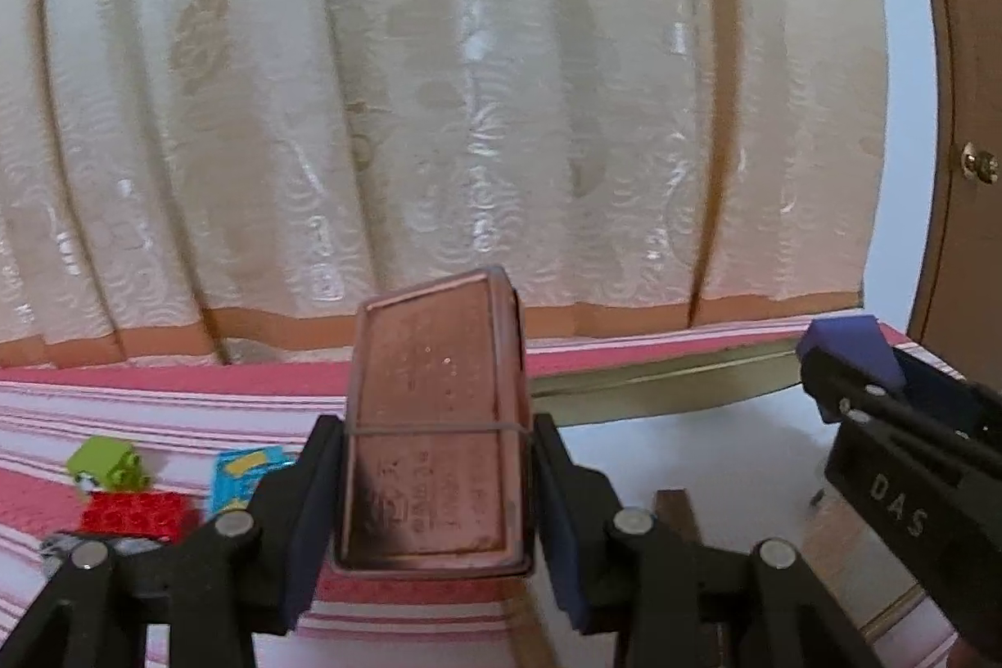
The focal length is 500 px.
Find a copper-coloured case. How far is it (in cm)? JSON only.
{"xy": [436, 463], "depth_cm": 10.2}
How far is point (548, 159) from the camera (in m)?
0.348
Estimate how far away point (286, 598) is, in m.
0.065
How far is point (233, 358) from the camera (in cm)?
42.6
